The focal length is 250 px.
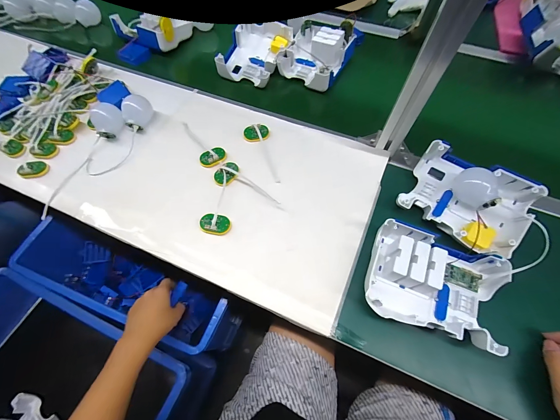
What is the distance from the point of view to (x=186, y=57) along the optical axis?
0.735 meters

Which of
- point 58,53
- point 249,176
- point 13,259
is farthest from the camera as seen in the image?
point 58,53

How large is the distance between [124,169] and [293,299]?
434mm

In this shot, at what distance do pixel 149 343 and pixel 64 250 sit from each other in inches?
19.17

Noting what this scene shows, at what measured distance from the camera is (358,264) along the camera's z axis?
41.6 centimetres

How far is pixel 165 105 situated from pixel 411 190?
563mm

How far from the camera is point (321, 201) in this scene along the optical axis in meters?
0.488

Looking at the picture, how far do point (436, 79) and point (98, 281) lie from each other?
0.929m

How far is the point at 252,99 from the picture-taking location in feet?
2.159

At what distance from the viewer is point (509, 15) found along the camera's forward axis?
726 millimetres

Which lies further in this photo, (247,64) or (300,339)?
(247,64)

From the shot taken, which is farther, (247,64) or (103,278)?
(103,278)

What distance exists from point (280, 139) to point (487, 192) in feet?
1.233

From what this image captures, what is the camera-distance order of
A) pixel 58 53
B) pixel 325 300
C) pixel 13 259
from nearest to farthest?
pixel 325 300 → pixel 13 259 → pixel 58 53

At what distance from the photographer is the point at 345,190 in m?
0.501

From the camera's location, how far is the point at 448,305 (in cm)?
37.5

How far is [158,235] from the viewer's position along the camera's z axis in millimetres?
456

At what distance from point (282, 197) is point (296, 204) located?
0.029 meters

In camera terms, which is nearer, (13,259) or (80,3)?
(13,259)

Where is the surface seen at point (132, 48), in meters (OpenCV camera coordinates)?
(-0.387, -0.424, 0.670)

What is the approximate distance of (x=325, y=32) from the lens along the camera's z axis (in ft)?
2.051

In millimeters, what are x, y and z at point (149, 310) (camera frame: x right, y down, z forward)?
(-228, 176, 445)

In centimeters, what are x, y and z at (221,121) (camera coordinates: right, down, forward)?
(-13.2, -19.9, 57.1)
